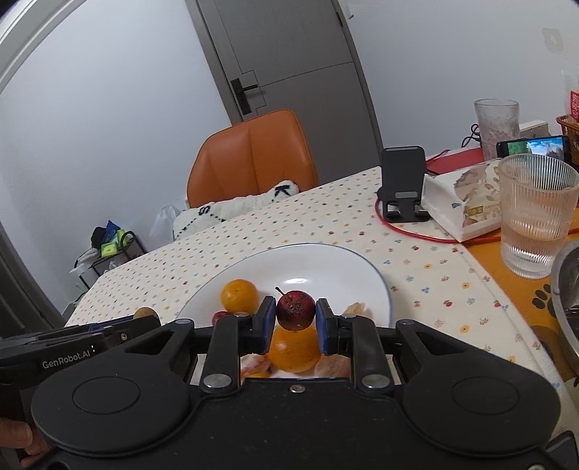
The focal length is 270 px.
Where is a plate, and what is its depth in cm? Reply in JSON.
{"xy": [334, 273], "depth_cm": 25.6}
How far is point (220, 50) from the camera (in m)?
1.280
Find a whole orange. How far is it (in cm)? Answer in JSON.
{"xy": [240, 296], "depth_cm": 25.5}
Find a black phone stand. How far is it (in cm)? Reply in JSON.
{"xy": [402, 165], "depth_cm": 34.6}
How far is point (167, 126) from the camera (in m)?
1.470
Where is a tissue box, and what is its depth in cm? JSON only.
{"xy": [463, 199], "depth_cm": 22.8}
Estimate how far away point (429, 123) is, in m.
1.013
